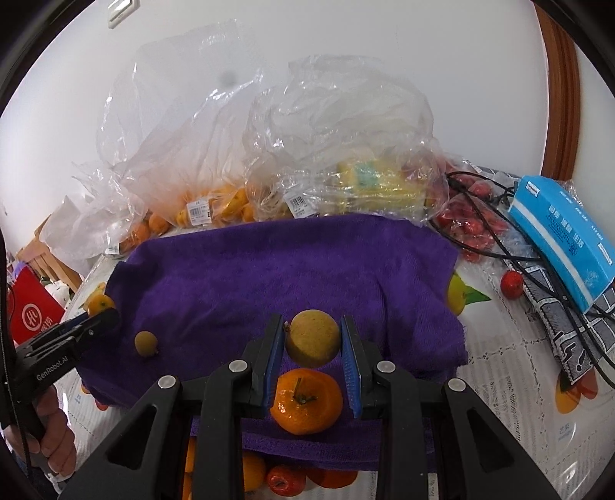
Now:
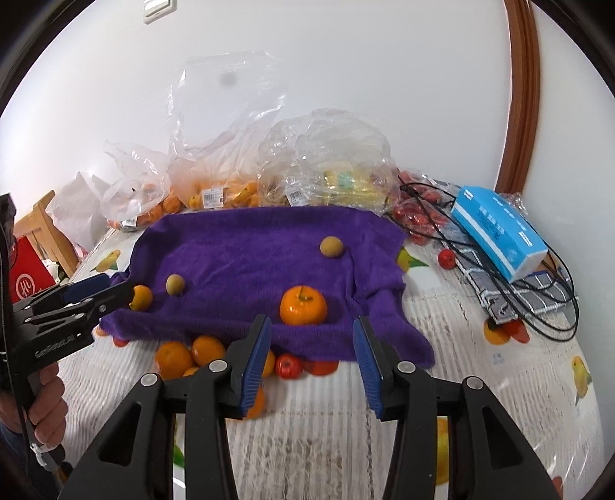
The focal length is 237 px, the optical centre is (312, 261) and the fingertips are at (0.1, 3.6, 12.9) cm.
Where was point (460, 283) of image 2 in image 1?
[528, 320]
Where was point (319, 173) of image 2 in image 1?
[328, 167]
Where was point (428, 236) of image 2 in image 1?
[486, 253]
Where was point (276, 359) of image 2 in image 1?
[267, 472]
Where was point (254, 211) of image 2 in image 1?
[245, 228]
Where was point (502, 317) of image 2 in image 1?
[579, 373]
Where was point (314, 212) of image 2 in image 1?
[325, 224]
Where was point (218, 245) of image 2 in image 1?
[202, 280]
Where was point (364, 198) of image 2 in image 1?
[396, 202]
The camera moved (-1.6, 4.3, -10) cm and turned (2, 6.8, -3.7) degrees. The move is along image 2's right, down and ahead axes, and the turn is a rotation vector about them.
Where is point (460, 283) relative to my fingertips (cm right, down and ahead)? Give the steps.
In image 1: (528, 320)
Lens distortion: too large to triangulate
Depth by eye ≈ 26.4 cm
Right of the camera ≈ 19.3 cm
Down from the camera ≈ 2.9 cm
From the fingertips = (right, down, depth) - fingertips = (19.3, 2.9, 26.4) - (0.1, 3.6, 12.9) = (19.2, -0.7, 13.5) cm
Between the fingers? no
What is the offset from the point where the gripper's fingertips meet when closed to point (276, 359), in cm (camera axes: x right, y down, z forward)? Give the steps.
In image 1: (267, 472)
Lens distortion: too large to triangulate
Depth by eye ≈ 20.0 cm
Right of the camera ≈ -3.2 cm
Down from the camera ≈ 8.8 cm
From the fingertips = (right, down, depth) - fingertips = (-3.2, 8.8, 20.0) - (0.1, 3.6, 12.9) = (-3.3, 5.2, 7.1) cm
Between the fingers? no
